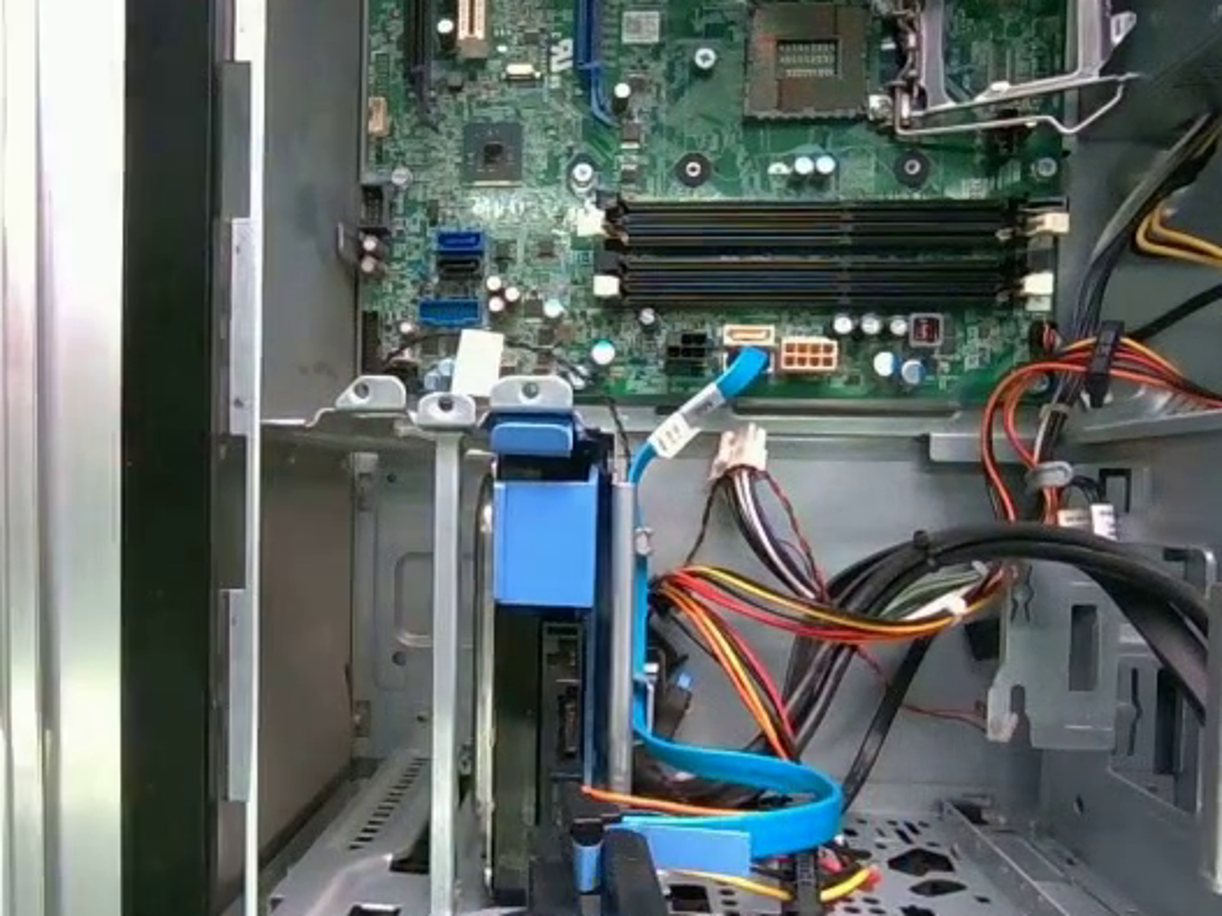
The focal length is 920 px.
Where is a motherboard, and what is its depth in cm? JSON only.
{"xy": [643, 168], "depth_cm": 32.9}
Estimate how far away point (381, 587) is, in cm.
35.8
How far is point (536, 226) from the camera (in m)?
0.334
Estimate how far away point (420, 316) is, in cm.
33.5
